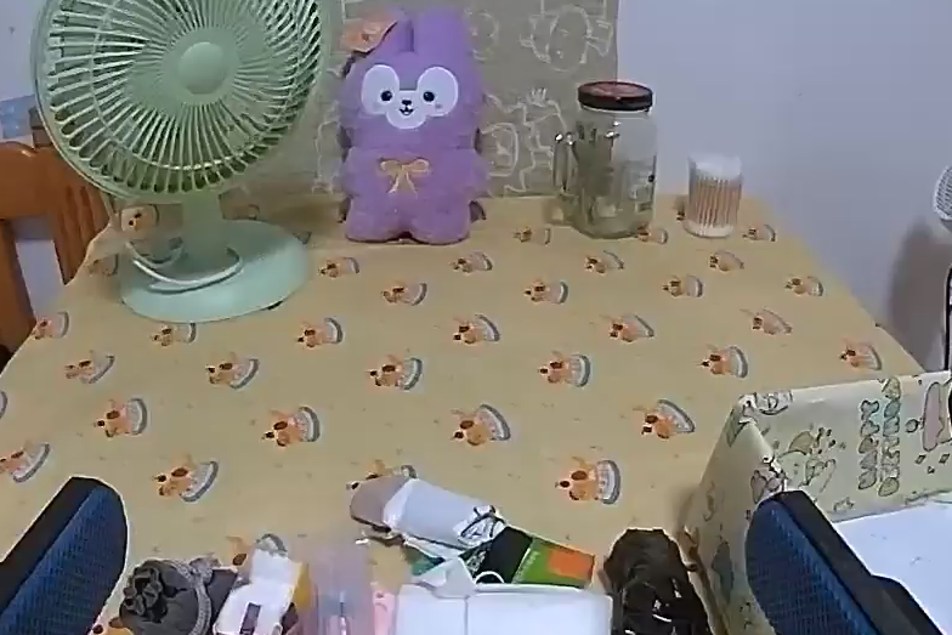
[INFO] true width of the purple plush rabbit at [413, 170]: 127 mm
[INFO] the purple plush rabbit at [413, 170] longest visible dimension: 222 mm
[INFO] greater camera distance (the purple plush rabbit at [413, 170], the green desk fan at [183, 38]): the purple plush rabbit
